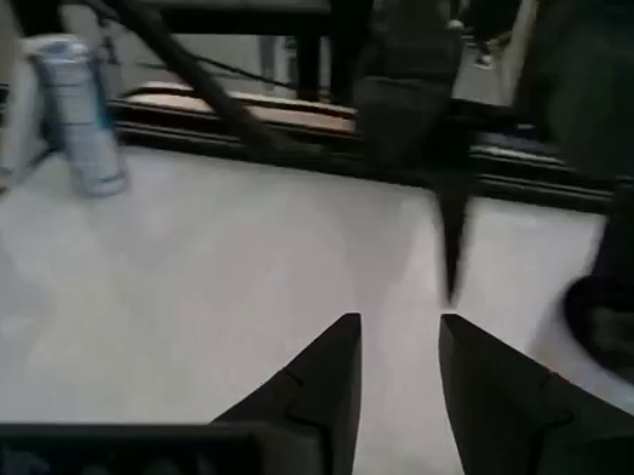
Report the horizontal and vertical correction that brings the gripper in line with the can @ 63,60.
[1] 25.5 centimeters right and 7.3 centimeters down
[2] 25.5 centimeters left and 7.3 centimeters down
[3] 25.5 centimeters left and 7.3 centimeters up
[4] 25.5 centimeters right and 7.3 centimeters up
[3]
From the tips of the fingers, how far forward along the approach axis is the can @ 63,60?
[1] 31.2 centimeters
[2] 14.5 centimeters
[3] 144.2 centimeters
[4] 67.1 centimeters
[1]
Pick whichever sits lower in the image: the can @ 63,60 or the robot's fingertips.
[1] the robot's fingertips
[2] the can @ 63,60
[1]
